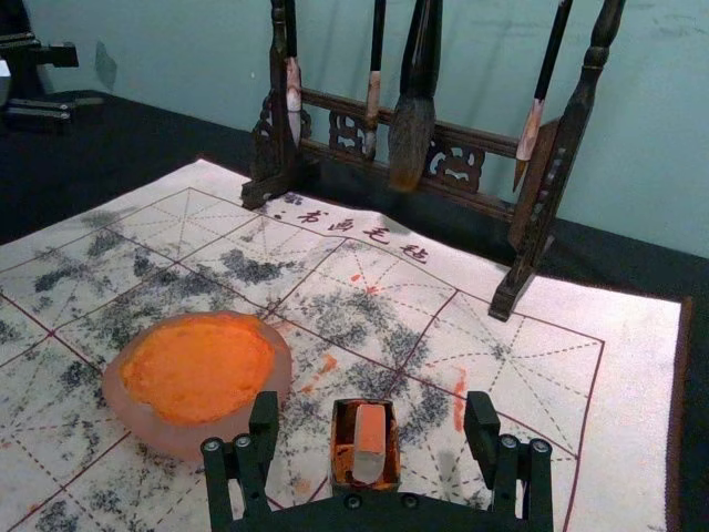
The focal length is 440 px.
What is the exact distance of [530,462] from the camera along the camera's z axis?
13.1 centimetres

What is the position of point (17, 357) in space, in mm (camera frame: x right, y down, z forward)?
(-204, 56, 264)

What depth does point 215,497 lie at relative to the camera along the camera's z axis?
0.390ft

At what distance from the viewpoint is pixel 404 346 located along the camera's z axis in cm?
27.3

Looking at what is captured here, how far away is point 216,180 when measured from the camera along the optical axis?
46.7cm

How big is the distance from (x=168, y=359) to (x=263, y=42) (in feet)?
1.377

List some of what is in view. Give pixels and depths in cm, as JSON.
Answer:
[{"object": "block", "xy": [368, 436], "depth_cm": 13.9}]

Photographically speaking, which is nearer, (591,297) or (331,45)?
(591,297)

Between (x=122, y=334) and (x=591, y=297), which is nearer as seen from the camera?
(x=122, y=334)

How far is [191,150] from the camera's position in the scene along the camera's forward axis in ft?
1.751

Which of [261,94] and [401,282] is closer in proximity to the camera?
[401,282]

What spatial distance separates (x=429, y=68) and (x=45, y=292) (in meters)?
0.310

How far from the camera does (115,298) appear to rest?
30.9 centimetres

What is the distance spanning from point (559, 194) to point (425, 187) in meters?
0.098

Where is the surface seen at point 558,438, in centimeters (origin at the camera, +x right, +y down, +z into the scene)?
(10.8, 8.9, 22.5)

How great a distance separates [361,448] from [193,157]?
46.3 cm

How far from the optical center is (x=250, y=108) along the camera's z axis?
1.881 feet

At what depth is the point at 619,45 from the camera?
337mm
